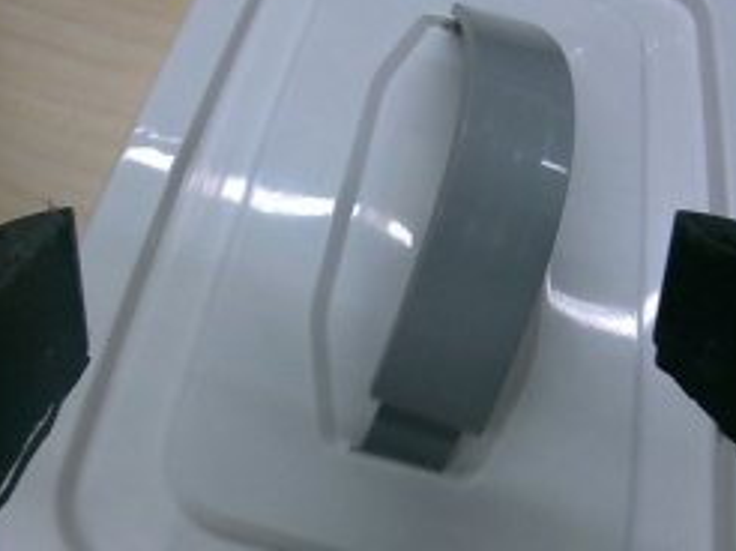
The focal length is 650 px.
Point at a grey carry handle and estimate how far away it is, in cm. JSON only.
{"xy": [474, 285], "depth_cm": 12.5}
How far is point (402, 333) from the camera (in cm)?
12.8
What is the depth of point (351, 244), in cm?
17.3
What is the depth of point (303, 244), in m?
0.172
